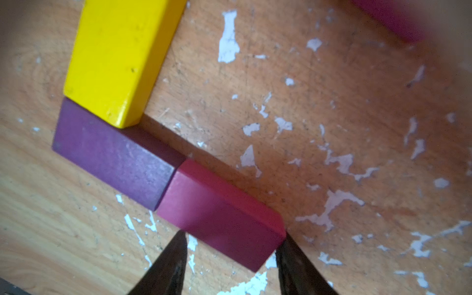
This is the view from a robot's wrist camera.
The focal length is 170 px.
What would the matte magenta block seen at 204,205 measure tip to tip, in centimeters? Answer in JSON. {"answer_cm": 6.0}
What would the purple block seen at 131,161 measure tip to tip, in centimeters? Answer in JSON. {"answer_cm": 5.9}
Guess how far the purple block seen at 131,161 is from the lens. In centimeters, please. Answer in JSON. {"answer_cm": 7.9}
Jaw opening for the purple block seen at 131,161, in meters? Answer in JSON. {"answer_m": 0.028}
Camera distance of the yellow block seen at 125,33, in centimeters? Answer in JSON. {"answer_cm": 6.7}
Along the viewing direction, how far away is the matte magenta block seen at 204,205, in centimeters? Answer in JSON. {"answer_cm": 8.1}
